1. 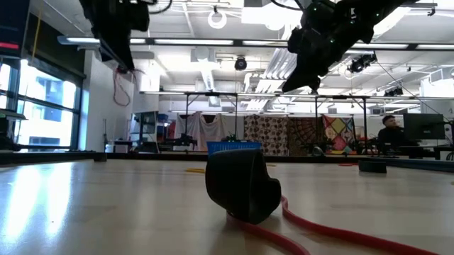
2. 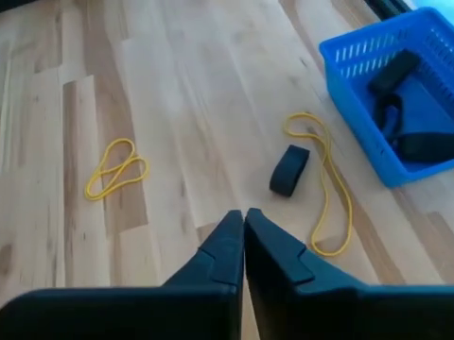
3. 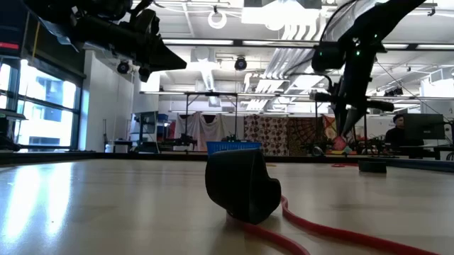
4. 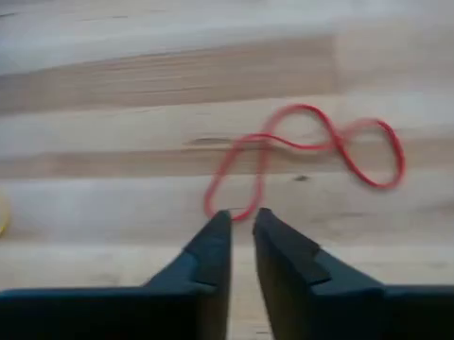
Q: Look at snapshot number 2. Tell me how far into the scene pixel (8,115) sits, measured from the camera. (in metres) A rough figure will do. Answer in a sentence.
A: The depth is 0.39 meters.
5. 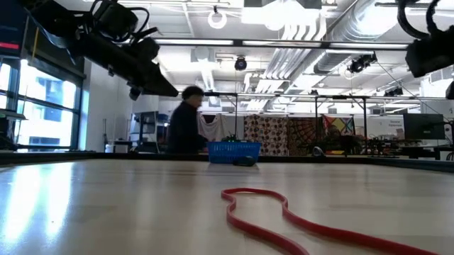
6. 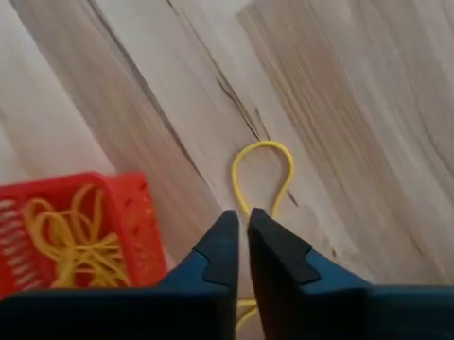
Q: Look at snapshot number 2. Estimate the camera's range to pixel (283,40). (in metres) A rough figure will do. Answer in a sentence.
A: It's about 0.38 meters away.
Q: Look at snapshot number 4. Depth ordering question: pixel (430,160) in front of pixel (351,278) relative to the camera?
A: nope
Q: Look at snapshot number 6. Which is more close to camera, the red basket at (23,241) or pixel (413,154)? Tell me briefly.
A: Pixel (413,154), by the look of it.
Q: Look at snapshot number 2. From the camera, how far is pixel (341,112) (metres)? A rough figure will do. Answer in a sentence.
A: That's 0.31 meters.
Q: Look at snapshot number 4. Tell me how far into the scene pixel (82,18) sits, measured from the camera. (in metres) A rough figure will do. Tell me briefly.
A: Close to 0.19 meters.
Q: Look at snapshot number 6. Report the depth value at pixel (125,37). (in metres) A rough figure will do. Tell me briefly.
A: Roughly 0.16 meters.
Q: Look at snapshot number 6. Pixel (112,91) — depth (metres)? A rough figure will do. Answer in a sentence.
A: I'd estimate 0.17 meters.
